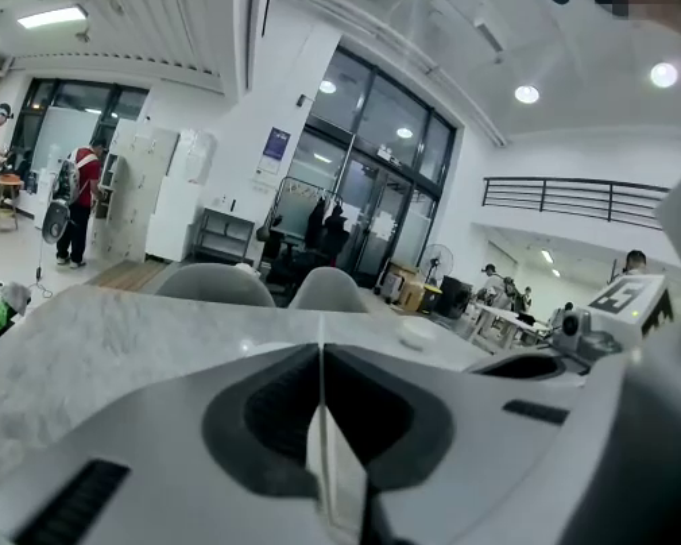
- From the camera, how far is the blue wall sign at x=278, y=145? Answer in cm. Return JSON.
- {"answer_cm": 250.5}
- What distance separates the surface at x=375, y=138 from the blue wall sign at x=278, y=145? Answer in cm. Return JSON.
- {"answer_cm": 198.0}
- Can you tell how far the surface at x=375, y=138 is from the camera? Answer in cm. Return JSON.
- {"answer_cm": 340.2}
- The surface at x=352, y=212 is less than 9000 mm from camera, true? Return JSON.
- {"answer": true}
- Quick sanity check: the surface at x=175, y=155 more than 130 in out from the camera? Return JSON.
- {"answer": false}
